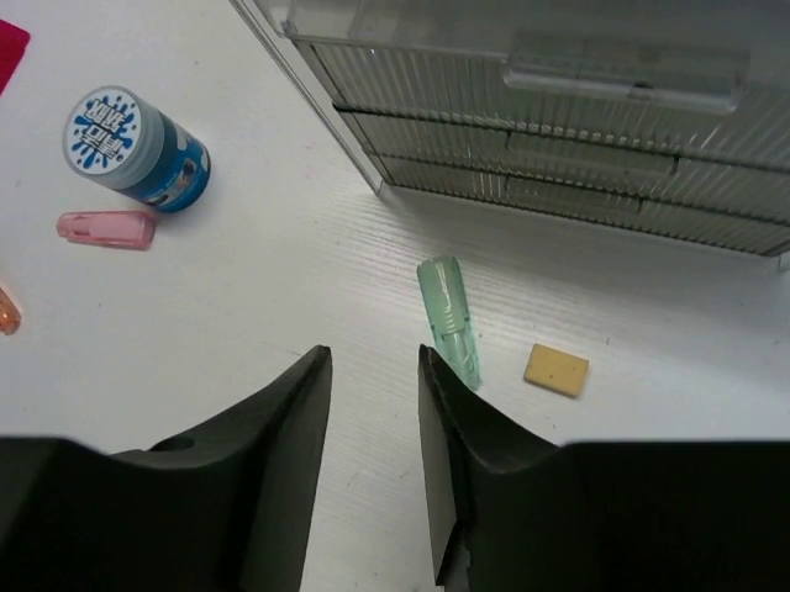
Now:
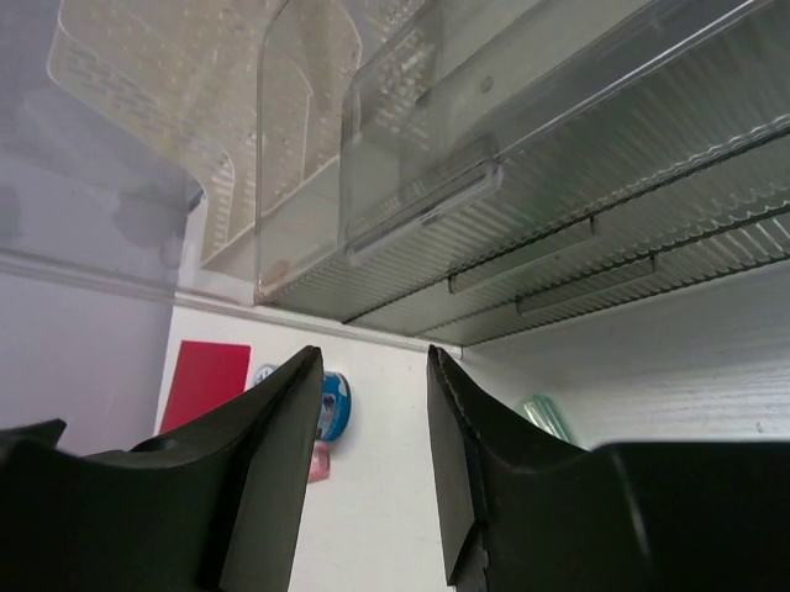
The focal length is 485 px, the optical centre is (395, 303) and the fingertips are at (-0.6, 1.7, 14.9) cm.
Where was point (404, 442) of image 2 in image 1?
[275, 246]
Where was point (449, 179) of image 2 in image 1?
[678, 71]
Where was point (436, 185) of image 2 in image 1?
[657, 66]
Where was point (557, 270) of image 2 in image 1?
[582, 175]
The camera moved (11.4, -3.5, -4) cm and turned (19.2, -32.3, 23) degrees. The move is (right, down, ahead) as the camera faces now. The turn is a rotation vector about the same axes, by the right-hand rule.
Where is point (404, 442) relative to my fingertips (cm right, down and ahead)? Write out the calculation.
Same point in image 1: (275, 246)
Lens distortion: small
Corrected for the turn = (275, 246) rotated by (-19.2, 32.3, -23) degrees = (573, 407)
Parallax in x = 573 − 404 = 169 px
Pixels from centre = 573 − 395 = 178 px
Depth = (focal length × move right − pixels from centre × move ahead) ÷ parallax = (485 × 11.4 − 178 × (-4)) ÷ 169 = (5529 − (-712)) ÷ 169 = 6241 ÷ 169 = 36.9 cm
Right of the camera = (x − centre x) × depth ÷ focal length = (404 − 395) × 36.9 ÷ 485 = 0.7 cm
Down from the camera = (y − centre y) × depth ÷ focal length = (442 − 303) × 36.9 ÷ 485 = 10.6 cm
Offset = (right, down, depth) − fingertips = (0.7, 10.6, 36.9) − (-0.6, 1.7, 14.9) = (1.3, 8.9, 22.0) cm
If I closed now, would that point be between the fingertips? no
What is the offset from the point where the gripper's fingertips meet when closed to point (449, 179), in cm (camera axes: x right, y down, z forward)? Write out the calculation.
Same point in image 1: (678, 71)
Lens distortion: small
Corrected for the turn = (678, 71) rotated by (-19.2, 32.3, -23) degrees = (987, -19)
Parallax in x = 987 − 449 = 538 px
Pixels from centre = 987 − 395 = 592 px
Depth = (focal length × move right − pixels from centre × move ahead) ÷ parallax = (485 × 11.4 − 592 × (-4)) ÷ 538 = (5529 − (-2368)) ÷ 538 = 7897 ÷ 538 = 14.7 cm
Right of the camera = (x − centre x) × depth ÷ focal length = (449 − 395) × 14.7 ÷ 485 = 1.6 cm
Down from the camera = (y − centre y) × depth ÷ focal length = (179 − 303) × 14.7 ÷ 485 = -3.8 cm
Offset = (right, down, depth) − fingertips = (1.6, -3.8, 14.7) − (-0.6, 1.7, 14.9) = (2.2, -5.5, -0.2) cm
If I closed now, would that point be between the fingertips? no
